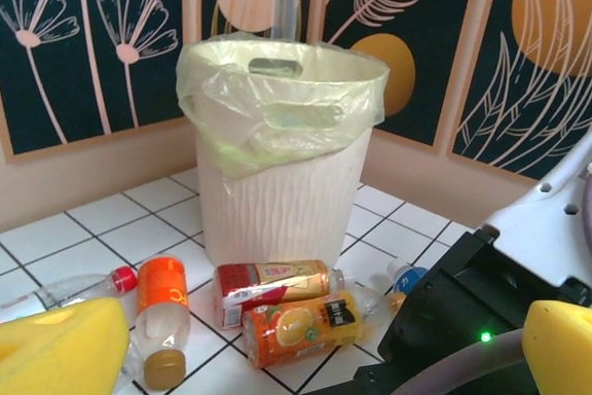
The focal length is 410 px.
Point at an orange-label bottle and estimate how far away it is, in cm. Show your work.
Pixel: (161, 276)
Opposite edges: (136, 287), (185, 280)
Size in pixels = sqrt((185 - 136)^2 + (287 - 280)^2) = 49 px
Physical size ≈ 5.5 cm
Depth = focal length * physical size / size in pixels = 410 * 5.5 / 49 = 46.0 cm
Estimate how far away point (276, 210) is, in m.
0.505
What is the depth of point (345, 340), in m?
0.472
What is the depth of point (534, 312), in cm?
9.1
